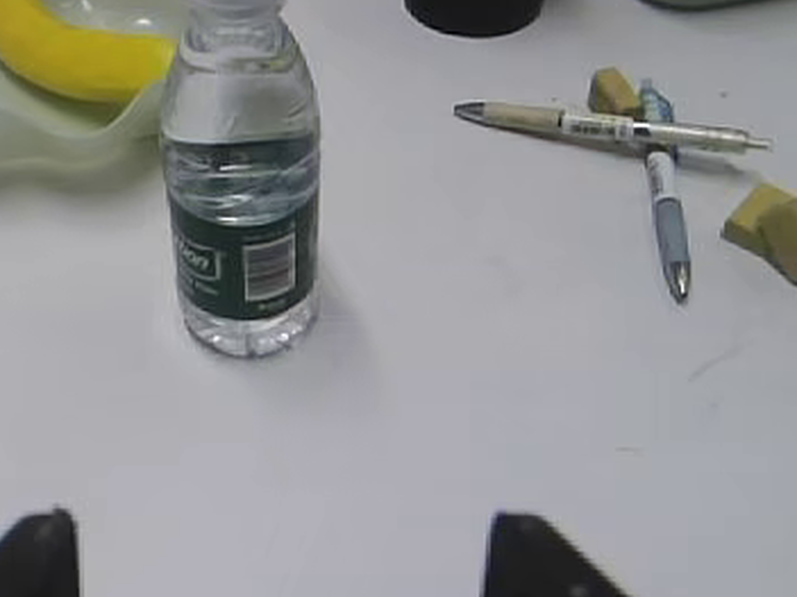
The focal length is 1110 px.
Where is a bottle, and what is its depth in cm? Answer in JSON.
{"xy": [241, 175], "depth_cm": 38.4}
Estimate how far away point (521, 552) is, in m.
0.106
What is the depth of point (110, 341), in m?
0.461
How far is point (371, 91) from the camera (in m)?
0.573
